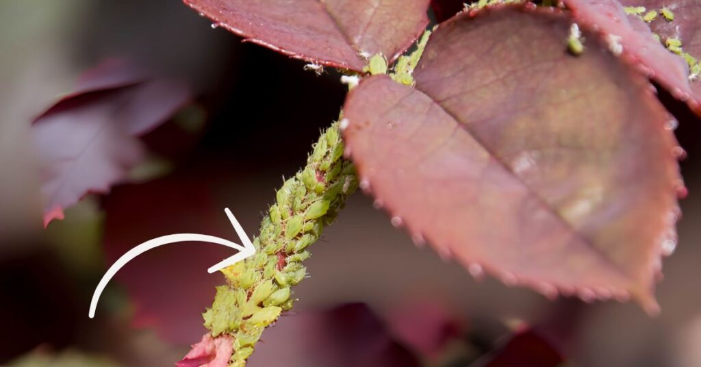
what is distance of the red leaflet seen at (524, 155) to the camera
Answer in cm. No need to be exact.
9 centimeters.

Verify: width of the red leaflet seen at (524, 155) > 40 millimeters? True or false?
False.

